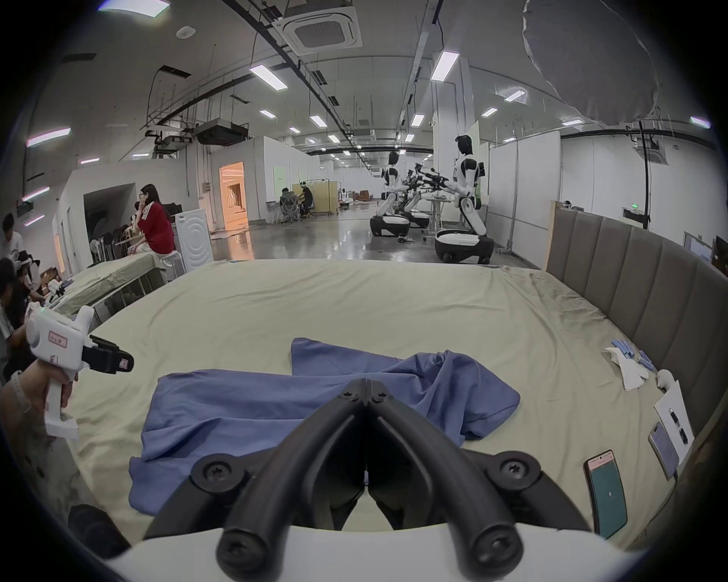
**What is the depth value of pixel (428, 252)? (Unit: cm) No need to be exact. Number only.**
292

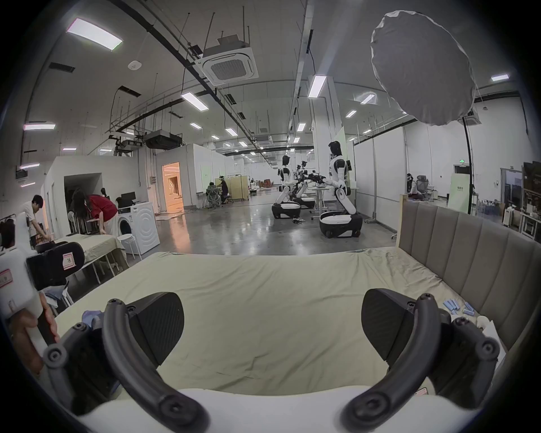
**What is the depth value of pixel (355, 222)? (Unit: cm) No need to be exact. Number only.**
234

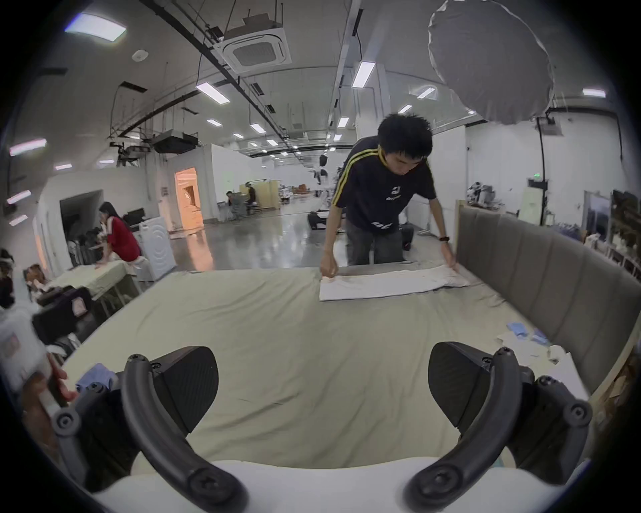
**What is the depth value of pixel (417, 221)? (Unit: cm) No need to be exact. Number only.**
362

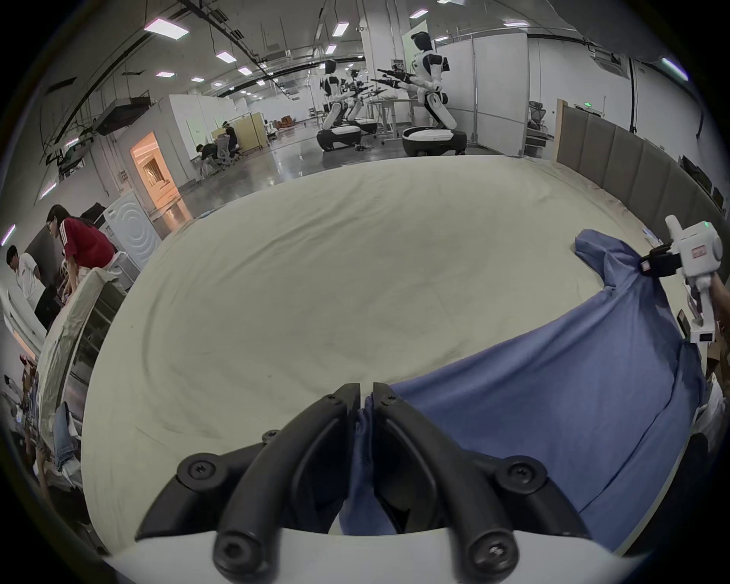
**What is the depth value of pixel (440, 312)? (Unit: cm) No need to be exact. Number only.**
24

